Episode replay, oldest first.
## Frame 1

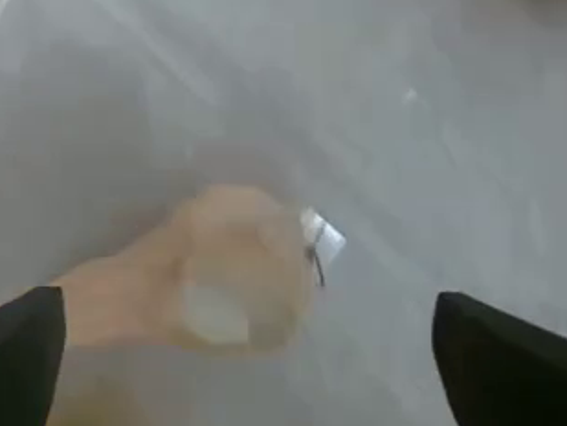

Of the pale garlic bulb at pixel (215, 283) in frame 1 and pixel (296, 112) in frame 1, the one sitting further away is pixel (296, 112) in frame 1.
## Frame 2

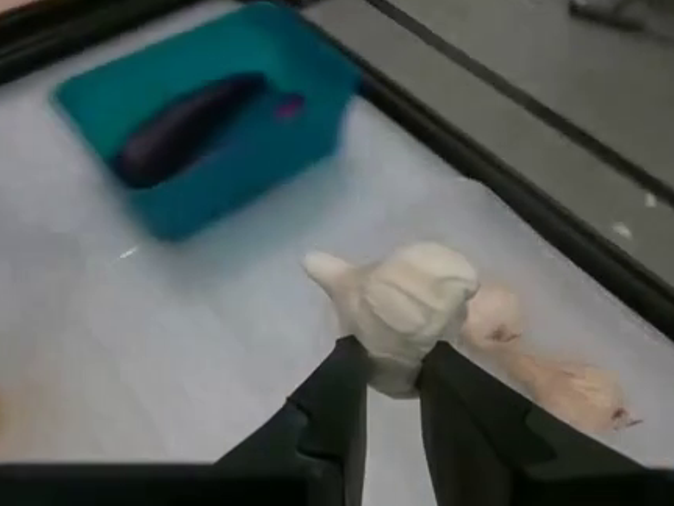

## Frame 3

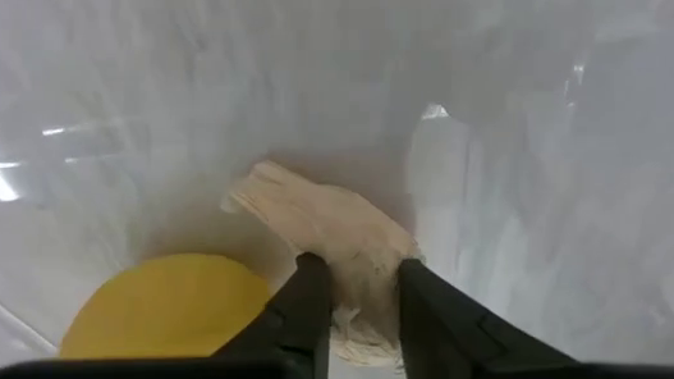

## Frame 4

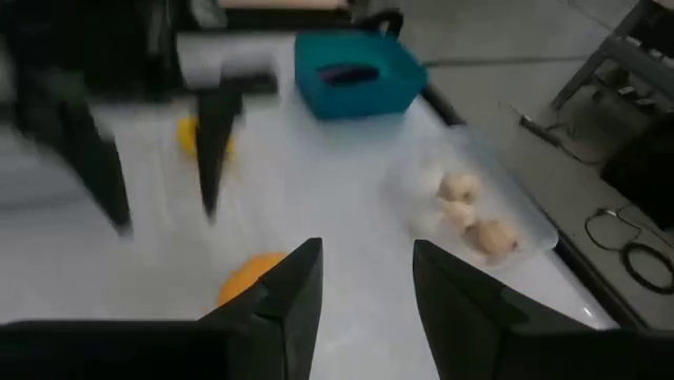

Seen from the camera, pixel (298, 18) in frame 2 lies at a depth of 15.7 inches.
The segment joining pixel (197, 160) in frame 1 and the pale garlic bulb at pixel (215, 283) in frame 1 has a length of 1.6 inches.
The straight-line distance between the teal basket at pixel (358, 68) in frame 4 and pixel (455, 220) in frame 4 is 11.1 inches.
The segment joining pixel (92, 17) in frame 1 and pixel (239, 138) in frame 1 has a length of 1.9 inches.
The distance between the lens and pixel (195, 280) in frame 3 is 4.6 inches.
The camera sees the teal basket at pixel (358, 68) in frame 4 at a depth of 20.9 inches.
